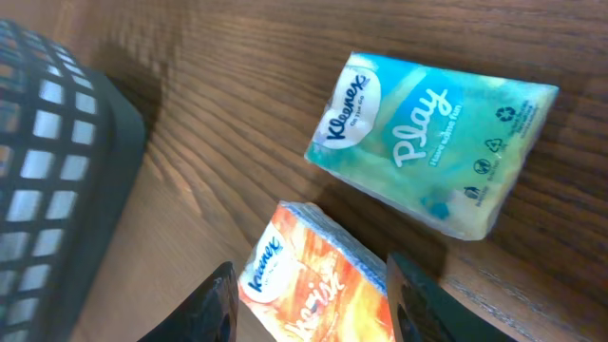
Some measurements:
Output the position of the packet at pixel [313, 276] relative to the camera: x, y, z in m, axes x right, y down, z forward. Answer: [0.005, 0.044, 0.125]
What translation vector, in m, points from the camera to the teal pack? Axes: x right, y down, z forward. Answer: [0.043, -0.012, 0.104]
